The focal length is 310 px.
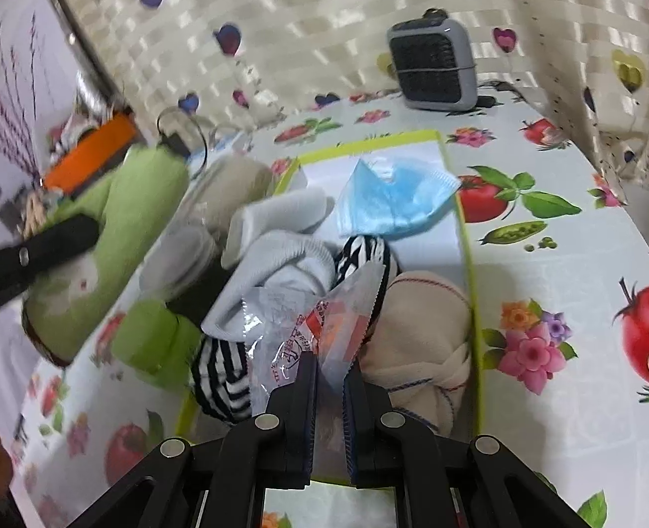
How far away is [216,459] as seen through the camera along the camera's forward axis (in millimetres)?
63

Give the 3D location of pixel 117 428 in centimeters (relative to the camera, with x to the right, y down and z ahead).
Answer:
(-18.1, 13.9, 19.2)

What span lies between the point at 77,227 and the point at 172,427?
154 millimetres

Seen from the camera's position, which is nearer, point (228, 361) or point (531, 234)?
point (228, 361)

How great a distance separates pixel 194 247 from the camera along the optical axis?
210 millimetres

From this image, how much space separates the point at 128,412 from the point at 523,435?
0.935ft

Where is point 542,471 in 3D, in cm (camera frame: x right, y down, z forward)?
(10.1, 9.3, 8.9)

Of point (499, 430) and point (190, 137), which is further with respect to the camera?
point (190, 137)

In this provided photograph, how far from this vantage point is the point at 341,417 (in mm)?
105

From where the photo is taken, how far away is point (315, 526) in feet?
0.358

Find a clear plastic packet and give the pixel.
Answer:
(311, 320)

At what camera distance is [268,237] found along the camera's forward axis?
0.176 meters

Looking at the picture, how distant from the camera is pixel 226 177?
0.909 feet

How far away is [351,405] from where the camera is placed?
8.2 cm

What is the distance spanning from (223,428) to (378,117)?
1.415 feet

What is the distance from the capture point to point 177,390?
0.599ft

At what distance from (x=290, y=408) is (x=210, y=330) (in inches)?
3.56

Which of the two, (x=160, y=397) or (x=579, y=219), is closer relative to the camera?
(x=579, y=219)
